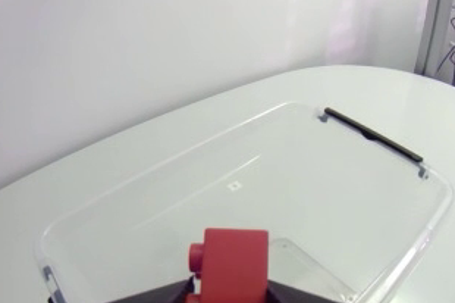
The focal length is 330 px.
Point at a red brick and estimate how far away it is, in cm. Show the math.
Pixel: (235, 274)
Edge pixels: (196, 281), (267, 284)
Size in pixels = sqrt((267 - 196)^2 + (284 - 281)^2) = 71 px
Real size ≈ 2.2 cm
Distance = focal length * real size / size in pixels = 330 * 2.2 / 71 = 10.2 cm
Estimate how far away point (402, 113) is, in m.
0.65
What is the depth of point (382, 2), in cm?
89.0
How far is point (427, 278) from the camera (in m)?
0.36
